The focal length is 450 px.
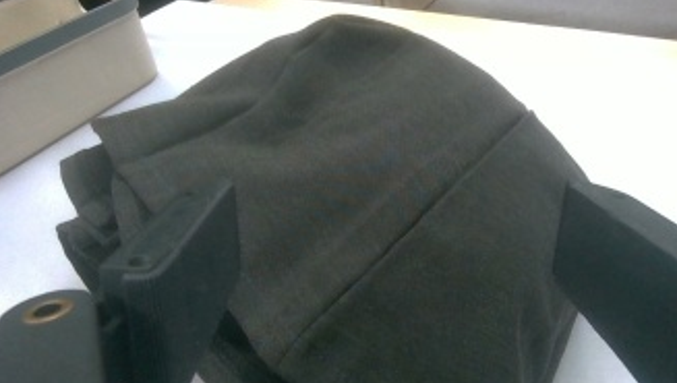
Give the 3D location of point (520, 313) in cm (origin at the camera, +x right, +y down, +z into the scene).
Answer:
(6.3, 4.2, 15.5)

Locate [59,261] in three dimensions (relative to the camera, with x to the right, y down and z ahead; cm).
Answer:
(-18.2, 4.6, 30.0)

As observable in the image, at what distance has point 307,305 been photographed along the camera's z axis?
148 mm

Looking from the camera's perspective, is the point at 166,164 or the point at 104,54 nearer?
the point at 166,164

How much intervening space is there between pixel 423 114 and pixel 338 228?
68 mm

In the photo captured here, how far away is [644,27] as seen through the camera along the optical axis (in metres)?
1.82

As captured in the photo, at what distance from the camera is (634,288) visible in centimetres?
7.4

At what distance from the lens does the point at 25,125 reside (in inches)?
14.63

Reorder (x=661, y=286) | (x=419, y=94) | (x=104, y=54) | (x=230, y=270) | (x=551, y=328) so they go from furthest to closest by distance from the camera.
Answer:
(x=104, y=54) > (x=419, y=94) > (x=551, y=328) > (x=230, y=270) > (x=661, y=286)

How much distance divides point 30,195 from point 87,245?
19.5 cm

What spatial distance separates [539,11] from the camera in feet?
6.68

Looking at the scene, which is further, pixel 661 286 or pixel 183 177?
pixel 183 177

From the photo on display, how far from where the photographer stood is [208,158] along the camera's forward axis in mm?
194

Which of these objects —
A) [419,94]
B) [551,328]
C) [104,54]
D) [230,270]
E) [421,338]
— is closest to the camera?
[230,270]

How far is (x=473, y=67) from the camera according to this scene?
0.22 metres

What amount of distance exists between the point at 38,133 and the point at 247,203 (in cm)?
30.5

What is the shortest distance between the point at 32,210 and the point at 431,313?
0.32 meters

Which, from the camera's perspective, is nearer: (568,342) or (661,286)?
(661,286)

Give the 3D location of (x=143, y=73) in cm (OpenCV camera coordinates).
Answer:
(-19.4, -11.8, 45.0)

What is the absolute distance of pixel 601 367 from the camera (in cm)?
20.7

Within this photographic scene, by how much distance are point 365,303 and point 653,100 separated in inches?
13.10

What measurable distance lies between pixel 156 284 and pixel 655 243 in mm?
77

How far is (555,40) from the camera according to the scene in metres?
0.48
